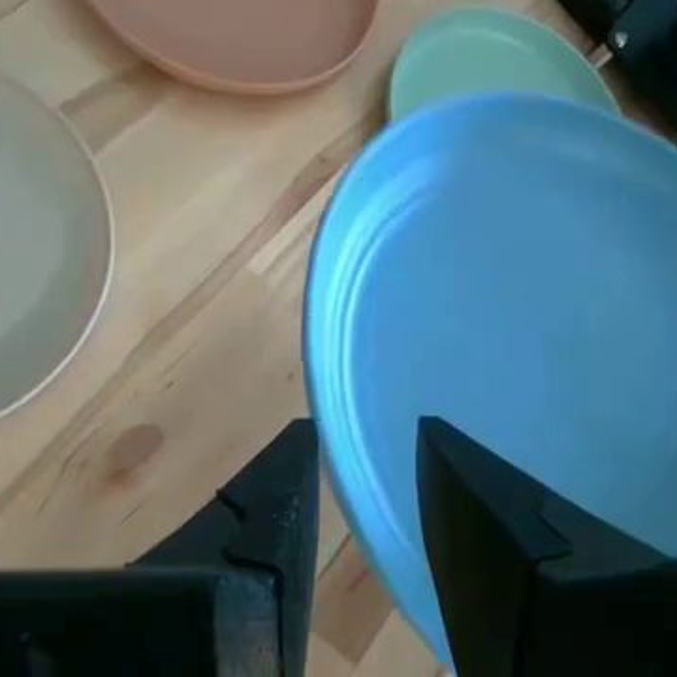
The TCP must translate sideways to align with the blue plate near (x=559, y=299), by 69 mm to the right.
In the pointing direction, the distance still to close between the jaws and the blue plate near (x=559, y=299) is 96 mm.
